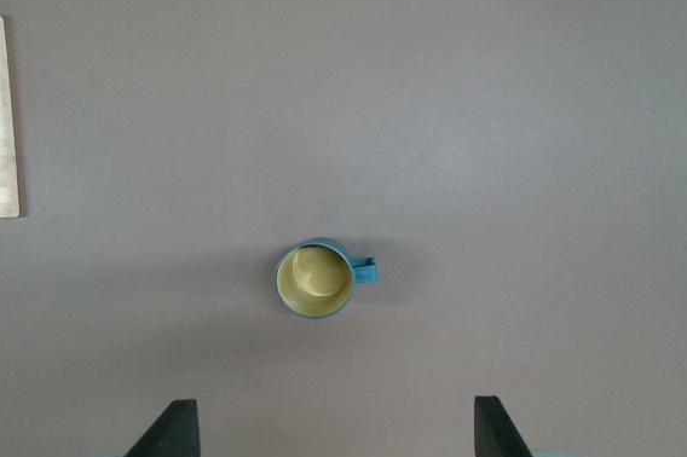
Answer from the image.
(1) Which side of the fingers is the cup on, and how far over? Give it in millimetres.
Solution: left by 46 millimetres
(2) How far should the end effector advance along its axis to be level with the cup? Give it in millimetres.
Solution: 409 millimetres
